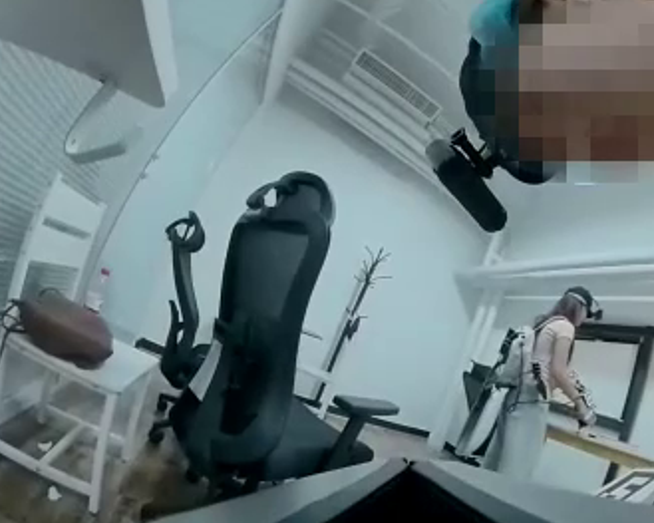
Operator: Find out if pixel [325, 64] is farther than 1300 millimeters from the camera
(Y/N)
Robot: Y.
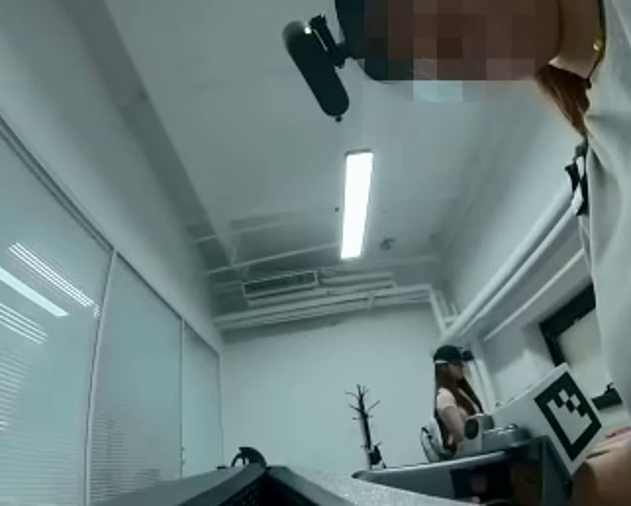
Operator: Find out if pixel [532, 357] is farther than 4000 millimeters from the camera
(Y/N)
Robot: N.
